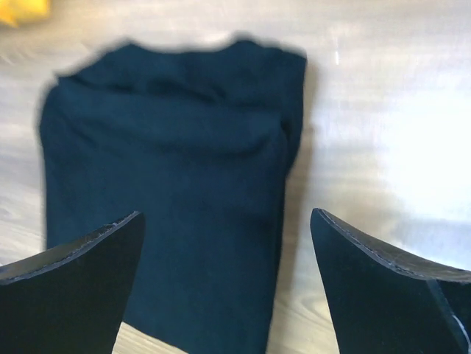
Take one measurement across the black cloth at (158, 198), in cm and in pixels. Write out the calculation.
Actual size ≈ 25.9 cm
Opposite edges: (138, 328), (182, 52)
Apparent size = √((182 - 138)² + (328 - 52)²) = 279 px
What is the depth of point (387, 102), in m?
0.197
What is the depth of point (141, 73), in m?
0.274
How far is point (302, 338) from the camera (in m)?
0.231
